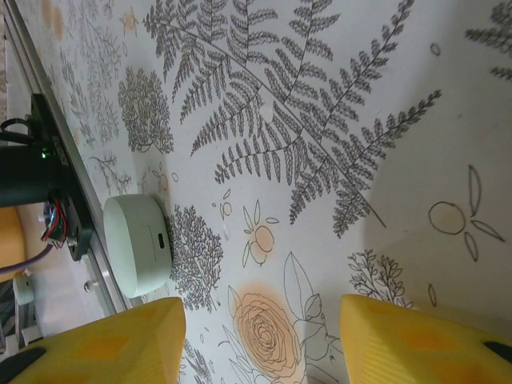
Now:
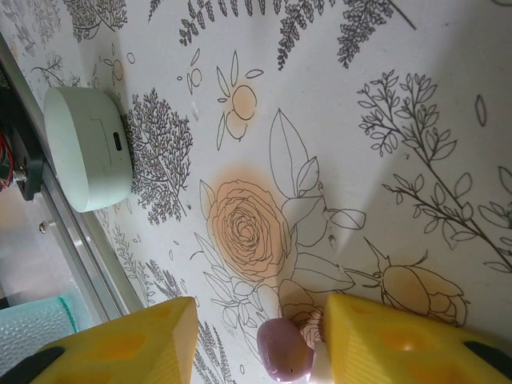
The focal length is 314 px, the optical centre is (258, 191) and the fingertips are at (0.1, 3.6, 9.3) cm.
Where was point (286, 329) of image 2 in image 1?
out of view
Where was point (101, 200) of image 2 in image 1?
[146, 288]
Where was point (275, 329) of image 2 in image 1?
out of view
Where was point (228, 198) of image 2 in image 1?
[251, 306]
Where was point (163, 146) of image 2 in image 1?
[199, 251]
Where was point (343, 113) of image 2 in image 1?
[338, 268]
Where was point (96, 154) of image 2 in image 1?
[144, 254]
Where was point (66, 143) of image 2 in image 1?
[121, 244]
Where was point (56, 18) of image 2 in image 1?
[115, 128]
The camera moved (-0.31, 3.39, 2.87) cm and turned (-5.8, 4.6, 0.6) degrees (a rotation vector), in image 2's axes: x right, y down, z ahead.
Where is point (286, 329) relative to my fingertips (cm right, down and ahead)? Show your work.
In image 1: out of view, so can't triangulate
Depth ≈ 9.8 cm
Right of the camera = (x - centre x) × depth / focal length = (286 - 258) × 9.8 / 314 = 0.9 cm
Down from the camera = (y - centre y) × depth / focal length = (329 - 191) × 9.8 / 314 = 4.3 cm
Offset = (right, down, depth) - fingertips = (0.9, 4.3, 9.8) - (0.1, 3.6, 9.3) = (0.8, 0.7, 0.5) cm
Between the fingers? yes
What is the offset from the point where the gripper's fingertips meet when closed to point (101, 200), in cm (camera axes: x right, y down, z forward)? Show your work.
In image 1: (146, 288)
Lens distortion: small
Without the rotation = (146, 288) rotated by (5.8, -4.6, -0.6) degrees = (121, 258)
Parallax in y = 258 - 200 = 58 px
Pixels from centre = 258 - 191 = 67 px
Depth = (focal length × move down - pixels from centre × move ahead) / parallax = (314 × 3.39 - 67 × 2.87) / 58 = (1064.46 - 192.29) / 58 = 872.17 / 58 = 15.0 cm
Right of the camera = (x - centre x) × depth / focal length = (101 - 258) × 15.0 / 314 = -7.5 cm
Down from the camera = (y - centre y) × depth / focal length = (200 - 191) × 15.0 / 314 = 0.4 cm
Offset = (right, down, depth) - fingertips = (-7.5, 0.4, 15.0) - (0.1, 3.6, 9.3) = (-7.6, -3.2, 5.7) cm
Between the fingers? no
